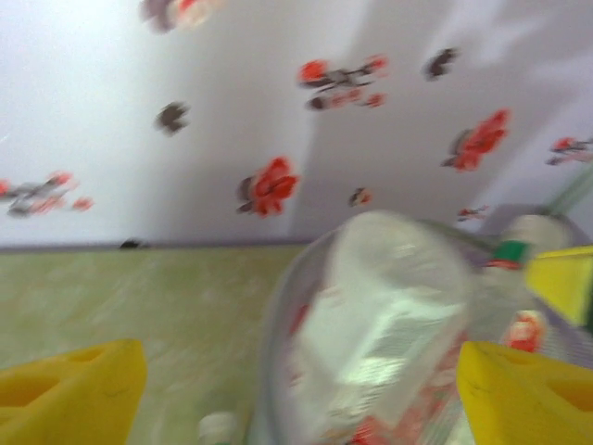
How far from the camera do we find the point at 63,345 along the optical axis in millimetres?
436

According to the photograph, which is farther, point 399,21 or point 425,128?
point 425,128

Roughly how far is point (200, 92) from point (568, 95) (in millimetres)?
530

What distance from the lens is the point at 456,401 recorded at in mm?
226

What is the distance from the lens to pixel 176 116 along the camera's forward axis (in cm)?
42.3

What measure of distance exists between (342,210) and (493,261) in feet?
1.150

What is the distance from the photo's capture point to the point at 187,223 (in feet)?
1.823

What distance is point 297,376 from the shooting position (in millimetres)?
207

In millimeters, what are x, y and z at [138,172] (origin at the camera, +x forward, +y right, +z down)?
(468, -204, -64)

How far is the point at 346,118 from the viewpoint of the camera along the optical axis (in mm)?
479

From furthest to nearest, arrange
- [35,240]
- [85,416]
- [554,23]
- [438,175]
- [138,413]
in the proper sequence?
[438,175]
[35,240]
[554,23]
[138,413]
[85,416]

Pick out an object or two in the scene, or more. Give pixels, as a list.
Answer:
- blurred clear bottle (389, 316)

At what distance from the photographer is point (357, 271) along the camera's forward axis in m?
0.171

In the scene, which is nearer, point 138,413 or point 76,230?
point 138,413

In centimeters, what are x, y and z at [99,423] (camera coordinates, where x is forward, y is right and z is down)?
(7.4, -4.0, 4.1)

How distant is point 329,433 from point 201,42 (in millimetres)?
364

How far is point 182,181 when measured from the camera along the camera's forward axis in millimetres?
494

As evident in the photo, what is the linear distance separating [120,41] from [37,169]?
195 mm
